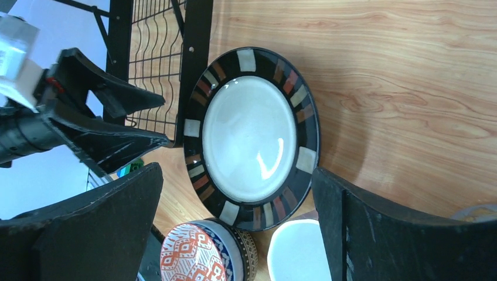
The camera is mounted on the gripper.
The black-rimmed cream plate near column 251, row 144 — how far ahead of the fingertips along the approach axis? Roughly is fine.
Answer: 12 cm.
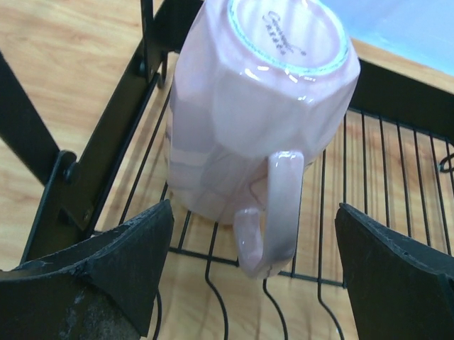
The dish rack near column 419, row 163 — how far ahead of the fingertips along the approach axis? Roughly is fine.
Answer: 11 cm.
